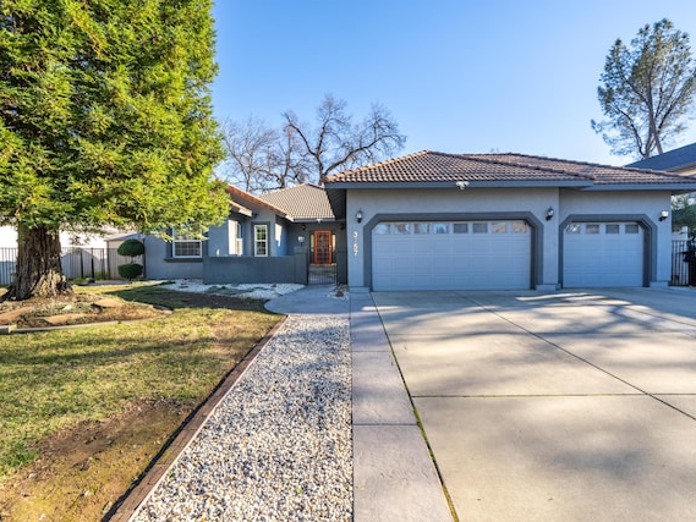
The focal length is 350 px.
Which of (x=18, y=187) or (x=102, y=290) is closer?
(x=18, y=187)

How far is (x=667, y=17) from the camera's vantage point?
22.1 m

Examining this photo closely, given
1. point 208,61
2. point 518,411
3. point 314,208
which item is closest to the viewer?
point 518,411

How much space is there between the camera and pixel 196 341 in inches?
224

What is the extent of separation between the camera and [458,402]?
10.8ft

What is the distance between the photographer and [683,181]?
10393mm

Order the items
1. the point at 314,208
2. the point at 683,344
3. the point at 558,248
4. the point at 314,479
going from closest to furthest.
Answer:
the point at 314,479 → the point at 683,344 → the point at 558,248 → the point at 314,208

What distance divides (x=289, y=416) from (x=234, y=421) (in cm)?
46

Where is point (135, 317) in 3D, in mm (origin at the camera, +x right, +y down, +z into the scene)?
(-4275, 1133, 7254)

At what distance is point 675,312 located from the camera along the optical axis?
23.5 feet

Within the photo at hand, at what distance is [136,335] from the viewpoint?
609cm

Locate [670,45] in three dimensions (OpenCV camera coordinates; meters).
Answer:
(20.87, -13.91, 22.24)

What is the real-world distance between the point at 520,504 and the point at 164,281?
15291 millimetres

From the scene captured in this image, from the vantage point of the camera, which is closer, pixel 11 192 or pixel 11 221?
pixel 11 192

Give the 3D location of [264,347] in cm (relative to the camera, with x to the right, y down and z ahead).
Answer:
(-124, 130, 534)

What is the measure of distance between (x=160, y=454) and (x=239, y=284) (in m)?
11.3

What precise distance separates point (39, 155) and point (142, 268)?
10.5 meters

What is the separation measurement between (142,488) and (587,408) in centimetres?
350

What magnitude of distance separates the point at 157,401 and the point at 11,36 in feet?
20.1

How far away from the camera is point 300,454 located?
2541 mm

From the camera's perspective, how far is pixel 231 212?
1403 cm

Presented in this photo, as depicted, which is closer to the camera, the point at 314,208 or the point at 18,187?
the point at 18,187

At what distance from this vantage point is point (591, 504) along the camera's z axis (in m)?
1.97
